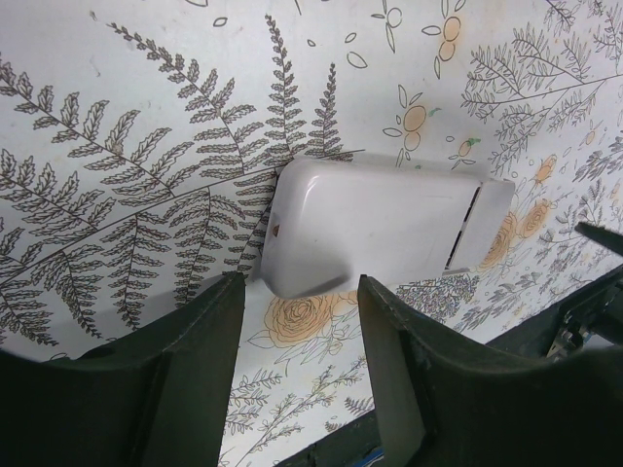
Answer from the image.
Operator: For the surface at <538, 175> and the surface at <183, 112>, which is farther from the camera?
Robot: the surface at <538, 175>
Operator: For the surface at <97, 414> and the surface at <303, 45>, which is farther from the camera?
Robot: the surface at <303, 45>
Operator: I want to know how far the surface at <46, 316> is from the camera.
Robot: about 4.6 in
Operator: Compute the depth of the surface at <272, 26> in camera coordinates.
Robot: about 4.5 in
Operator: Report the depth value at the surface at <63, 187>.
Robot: about 4.1 in
